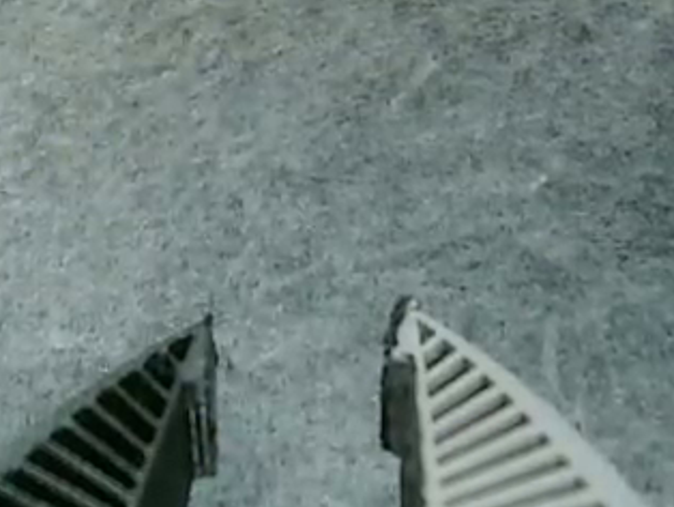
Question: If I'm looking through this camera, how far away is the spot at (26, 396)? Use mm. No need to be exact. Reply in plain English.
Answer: Along the camera's viewing axis, the spot at (26, 396) is 225 mm out.

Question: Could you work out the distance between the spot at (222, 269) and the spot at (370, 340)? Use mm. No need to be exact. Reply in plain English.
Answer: The distance separating the spot at (222, 269) and the spot at (370, 340) is roughly 42 mm.

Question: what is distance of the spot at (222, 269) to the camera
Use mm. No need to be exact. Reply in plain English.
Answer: As far as I can tell, the spot at (222, 269) is 232 mm from the camera.

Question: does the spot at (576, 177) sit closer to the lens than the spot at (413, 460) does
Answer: Nope.

